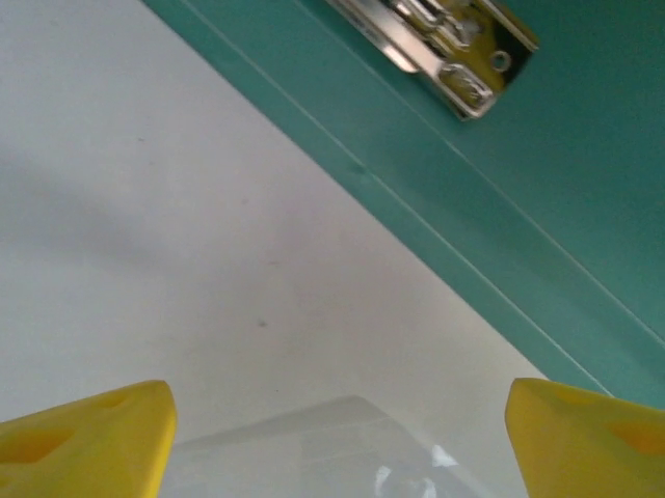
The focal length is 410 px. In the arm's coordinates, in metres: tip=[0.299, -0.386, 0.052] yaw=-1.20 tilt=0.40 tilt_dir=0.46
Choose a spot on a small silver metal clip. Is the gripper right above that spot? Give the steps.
Small silver metal clip: pixel (468, 46)
Where the gripper would land: (343, 358)
Error right in the picture ≈ 0.035 m
Error up in the picture ≈ 0.088 m
Picture right, in the arm's axes = (cos(yaw), sin(yaw)) = (cos(-1.20), sin(-1.20)) = (0.362, -0.932)
Picture up, in the arm's axes = (-sin(yaw), cos(yaw)) = (0.932, 0.362)
Move = error right × picture right + error up × picture up = 0.035 × (0.362, -0.932) + 0.088 × (0.932, 0.362) = (0.095, -0.001) m
New position = tip + move = (0.299, -0.386) + (0.095, -0.001) = (0.394, -0.387) m
Length of the move = √(0.095² + (-0.001)²) = 0.095 m
Lined up (within 0.02 m)? 0.095 ≥ 0.02, so no
